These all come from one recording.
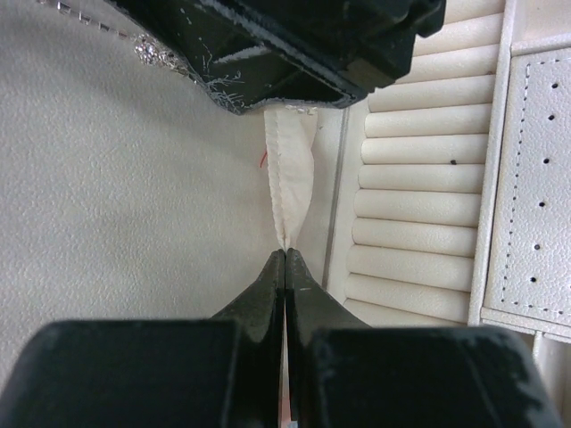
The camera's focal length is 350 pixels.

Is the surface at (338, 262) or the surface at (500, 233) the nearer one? surface at (500, 233)
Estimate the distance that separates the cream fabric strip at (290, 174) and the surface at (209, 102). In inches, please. 1.8
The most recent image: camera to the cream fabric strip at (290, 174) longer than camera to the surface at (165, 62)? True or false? True
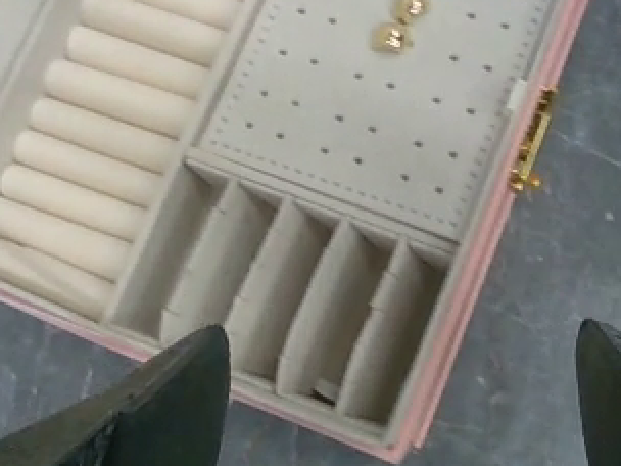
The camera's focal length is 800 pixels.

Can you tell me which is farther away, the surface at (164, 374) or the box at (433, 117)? box at (433, 117)
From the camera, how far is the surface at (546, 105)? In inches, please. 10.2
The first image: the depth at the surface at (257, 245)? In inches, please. 6.4
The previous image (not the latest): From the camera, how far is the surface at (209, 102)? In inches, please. 5.6
